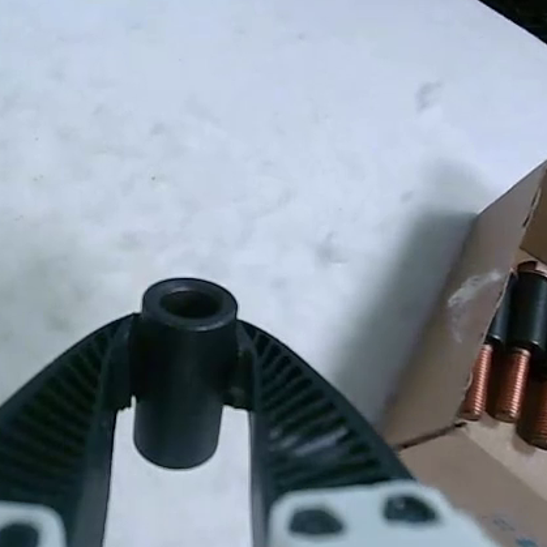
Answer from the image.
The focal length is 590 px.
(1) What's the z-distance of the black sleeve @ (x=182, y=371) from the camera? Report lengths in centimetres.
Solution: 11.7
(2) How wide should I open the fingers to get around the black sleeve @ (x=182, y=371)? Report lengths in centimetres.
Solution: 2.2
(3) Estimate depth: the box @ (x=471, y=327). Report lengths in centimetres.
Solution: 20.0
